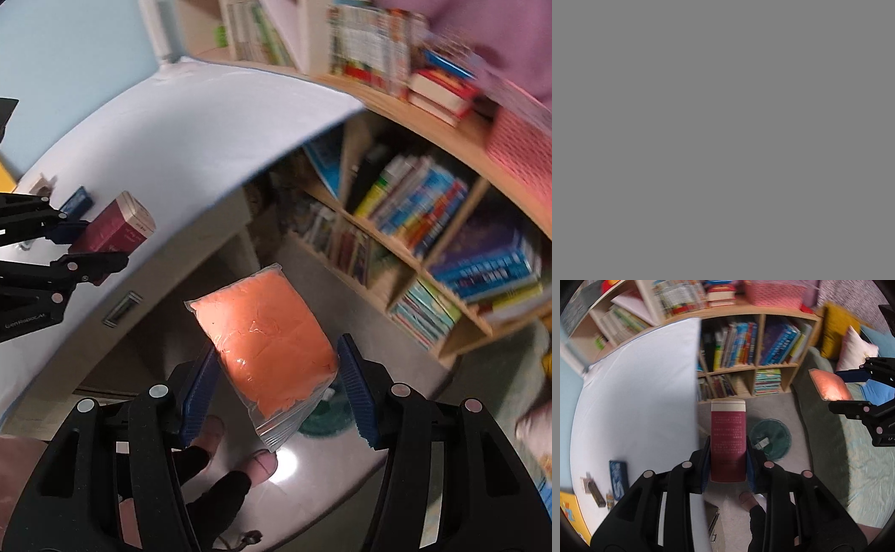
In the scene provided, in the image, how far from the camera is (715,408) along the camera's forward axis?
10.1 cm

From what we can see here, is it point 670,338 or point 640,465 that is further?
point 670,338

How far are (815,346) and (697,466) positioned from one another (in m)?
1.00

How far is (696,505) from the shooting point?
0.15 meters

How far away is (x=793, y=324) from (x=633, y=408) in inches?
30.70

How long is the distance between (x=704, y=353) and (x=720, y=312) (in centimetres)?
23.9

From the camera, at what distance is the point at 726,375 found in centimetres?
81.2

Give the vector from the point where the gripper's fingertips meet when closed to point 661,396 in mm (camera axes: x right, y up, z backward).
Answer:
(-133, 62, -101)

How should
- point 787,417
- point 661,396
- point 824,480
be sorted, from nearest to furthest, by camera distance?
point 661,396
point 824,480
point 787,417

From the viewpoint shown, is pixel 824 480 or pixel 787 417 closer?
pixel 824 480

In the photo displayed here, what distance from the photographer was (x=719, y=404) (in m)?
0.10

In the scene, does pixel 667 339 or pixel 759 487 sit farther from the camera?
pixel 667 339

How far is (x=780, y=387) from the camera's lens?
1059 mm

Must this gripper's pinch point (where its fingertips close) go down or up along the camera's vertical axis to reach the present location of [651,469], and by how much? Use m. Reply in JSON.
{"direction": "down", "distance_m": 0.067}

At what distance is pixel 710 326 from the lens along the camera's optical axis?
0.59m

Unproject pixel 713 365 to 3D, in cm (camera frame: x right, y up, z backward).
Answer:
(-8.2, 24.9, -68.3)

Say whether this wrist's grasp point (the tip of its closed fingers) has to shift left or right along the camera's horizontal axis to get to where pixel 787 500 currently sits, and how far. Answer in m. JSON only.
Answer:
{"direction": "right", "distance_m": 0.028}

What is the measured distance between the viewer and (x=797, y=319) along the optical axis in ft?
1.60

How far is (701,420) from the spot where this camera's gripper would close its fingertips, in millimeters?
899

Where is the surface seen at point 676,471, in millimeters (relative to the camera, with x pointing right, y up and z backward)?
(-31, -36, -66)

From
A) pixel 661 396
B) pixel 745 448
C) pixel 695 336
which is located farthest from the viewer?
pixel 695 336

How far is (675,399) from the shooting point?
0.23 meters

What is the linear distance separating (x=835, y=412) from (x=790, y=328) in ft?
1.87

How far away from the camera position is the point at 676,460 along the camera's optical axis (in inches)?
7.21

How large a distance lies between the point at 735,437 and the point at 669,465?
0.486 ft

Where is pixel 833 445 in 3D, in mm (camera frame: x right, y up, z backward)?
(611, -202, -540)

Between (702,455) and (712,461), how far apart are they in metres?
0.01
